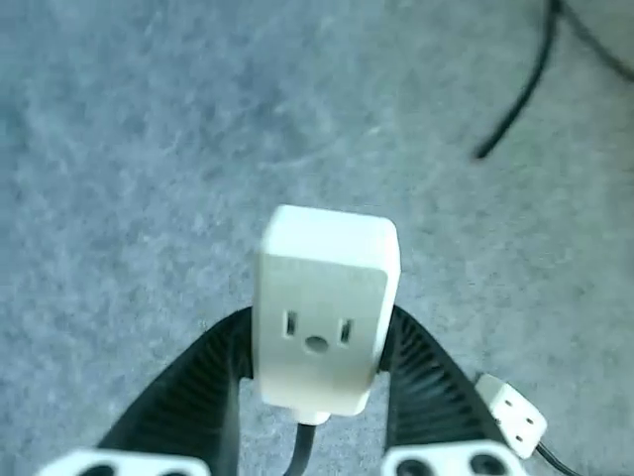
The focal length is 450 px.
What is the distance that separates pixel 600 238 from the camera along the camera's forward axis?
0.31m

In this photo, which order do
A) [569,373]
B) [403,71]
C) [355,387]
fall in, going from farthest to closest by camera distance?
1. [569,373]
2. [403,71]
3. [355,387]

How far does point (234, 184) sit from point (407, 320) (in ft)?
0.39

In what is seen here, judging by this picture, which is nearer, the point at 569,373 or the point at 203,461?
the point at 203,461

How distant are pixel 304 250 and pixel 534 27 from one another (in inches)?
9.95

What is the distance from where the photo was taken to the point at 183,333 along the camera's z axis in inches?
7.96

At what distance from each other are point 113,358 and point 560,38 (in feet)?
1.01

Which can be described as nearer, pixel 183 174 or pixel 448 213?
pixel 183 174

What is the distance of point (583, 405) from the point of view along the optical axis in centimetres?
31.9

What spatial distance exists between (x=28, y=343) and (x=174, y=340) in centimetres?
5.6

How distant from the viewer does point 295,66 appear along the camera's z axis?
0.21 m

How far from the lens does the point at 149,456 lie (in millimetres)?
76

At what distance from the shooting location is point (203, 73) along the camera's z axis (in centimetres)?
19.5

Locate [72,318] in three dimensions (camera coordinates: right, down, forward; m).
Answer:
(-0.105, 0.033, 0.184)

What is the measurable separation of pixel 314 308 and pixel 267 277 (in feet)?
0.04

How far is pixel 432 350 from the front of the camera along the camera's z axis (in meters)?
0.11

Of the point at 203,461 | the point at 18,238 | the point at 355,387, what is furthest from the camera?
the point at 18,238

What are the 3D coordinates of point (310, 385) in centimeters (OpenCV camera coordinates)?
(-0.5, 3.8, 11.6)

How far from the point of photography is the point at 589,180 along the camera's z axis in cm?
30.5

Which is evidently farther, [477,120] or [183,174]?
[477,120]

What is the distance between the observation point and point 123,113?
0.18m

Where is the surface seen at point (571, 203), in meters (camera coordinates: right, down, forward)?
(0.161, -0.023, 0.299)
